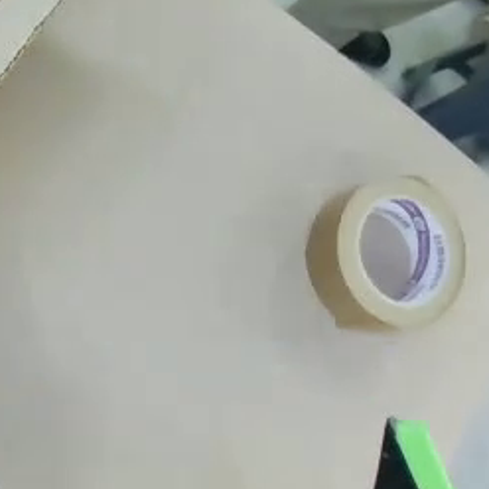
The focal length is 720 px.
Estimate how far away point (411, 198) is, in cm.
50.7
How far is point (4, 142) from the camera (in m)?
0.49
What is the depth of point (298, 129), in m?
0.55
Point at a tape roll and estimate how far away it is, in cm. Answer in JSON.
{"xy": [385, 243], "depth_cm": 54.8}
